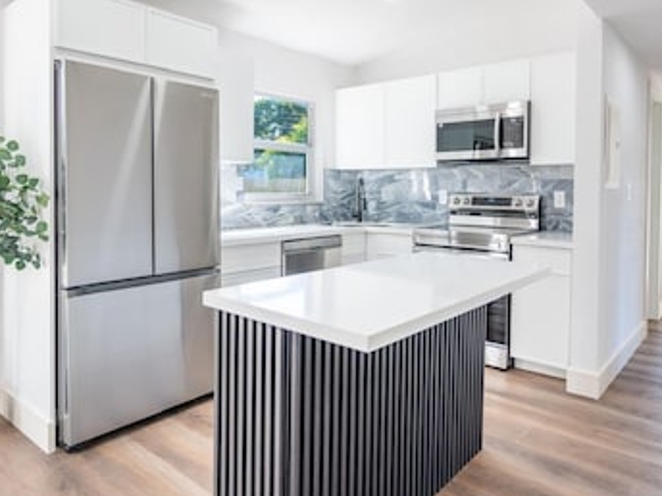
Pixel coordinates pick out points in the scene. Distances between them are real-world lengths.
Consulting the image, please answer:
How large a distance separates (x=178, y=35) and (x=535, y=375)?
3.18 metres

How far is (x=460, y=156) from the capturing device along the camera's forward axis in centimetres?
390

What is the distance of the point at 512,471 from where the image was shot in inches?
94.3

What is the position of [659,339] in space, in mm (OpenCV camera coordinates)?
(2854, 773, 4291)

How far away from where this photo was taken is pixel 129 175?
2.67 metres

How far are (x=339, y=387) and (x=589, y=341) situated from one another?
2202 millimetres

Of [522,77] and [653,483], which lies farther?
[522,77]

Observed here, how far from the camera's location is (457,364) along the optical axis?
2.32 meters

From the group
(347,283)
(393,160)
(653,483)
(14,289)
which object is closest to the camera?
(347,283)

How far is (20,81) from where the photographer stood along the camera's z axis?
2660mm

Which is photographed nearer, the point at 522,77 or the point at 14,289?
the point at 14,289

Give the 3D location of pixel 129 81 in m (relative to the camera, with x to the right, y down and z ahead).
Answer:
(-1.03, -0.88, 2.60)

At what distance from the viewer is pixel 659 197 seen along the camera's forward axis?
4.69 metres

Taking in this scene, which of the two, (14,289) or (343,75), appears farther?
(343,75)

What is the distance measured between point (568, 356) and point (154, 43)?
318 centimetres

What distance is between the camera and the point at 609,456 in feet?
8.18

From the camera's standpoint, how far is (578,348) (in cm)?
320

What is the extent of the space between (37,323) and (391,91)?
3.18 meters

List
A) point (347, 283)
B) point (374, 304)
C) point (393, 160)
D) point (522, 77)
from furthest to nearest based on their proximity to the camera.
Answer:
1. point (393, 160)
2. point (522, 77)
3. point (347, 283)
4. point (374, 304)

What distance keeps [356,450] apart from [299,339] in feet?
1.81

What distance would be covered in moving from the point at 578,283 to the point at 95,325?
2.79 meters

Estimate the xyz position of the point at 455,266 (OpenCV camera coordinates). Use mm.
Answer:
(563, 72, 2236)

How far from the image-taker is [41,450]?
2676 mm
